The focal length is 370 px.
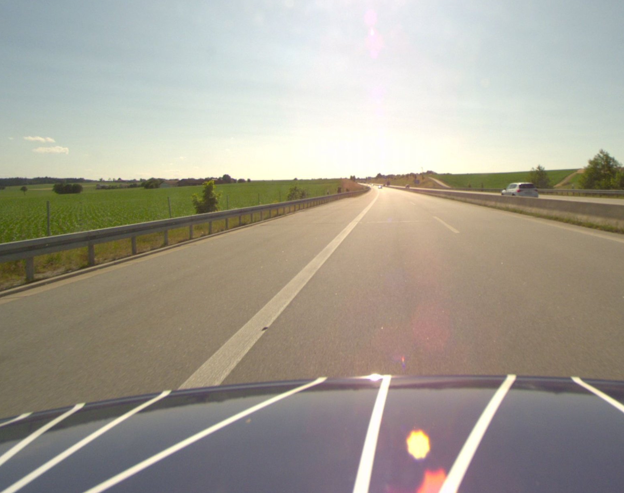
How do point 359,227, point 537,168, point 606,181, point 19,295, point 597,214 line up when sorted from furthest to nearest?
point 537,168, point 606,181, point 359,227, point 597,214, point 19,295

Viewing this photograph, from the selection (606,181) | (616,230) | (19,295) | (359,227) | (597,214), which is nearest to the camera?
(19,295)

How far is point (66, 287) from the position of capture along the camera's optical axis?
320 inches

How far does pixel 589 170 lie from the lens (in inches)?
1488

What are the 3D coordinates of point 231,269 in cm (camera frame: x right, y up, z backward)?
(-161, -44, -852)

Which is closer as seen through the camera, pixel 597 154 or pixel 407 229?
pixel 407 229

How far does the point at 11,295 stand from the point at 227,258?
3.70m

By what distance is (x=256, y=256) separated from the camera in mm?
9824

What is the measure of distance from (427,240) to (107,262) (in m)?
8.20

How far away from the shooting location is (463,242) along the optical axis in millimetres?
9791

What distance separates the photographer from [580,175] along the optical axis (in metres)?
38.2

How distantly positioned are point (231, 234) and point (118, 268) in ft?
19.1

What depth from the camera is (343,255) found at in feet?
30.0

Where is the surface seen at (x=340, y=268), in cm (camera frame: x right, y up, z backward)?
(63, -44, -771)

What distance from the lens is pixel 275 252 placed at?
10163 millimetres

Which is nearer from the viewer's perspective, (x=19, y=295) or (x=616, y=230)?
(x=19, y=295)

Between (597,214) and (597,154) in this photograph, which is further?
(597,154)

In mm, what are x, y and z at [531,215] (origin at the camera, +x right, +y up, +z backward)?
(10180, 1325, -15398)

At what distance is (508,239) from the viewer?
9.66 meters

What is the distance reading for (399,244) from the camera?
10.2 metres

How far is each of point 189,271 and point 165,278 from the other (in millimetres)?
682

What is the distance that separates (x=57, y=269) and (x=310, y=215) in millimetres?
14643

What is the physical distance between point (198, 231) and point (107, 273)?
21.1 feet
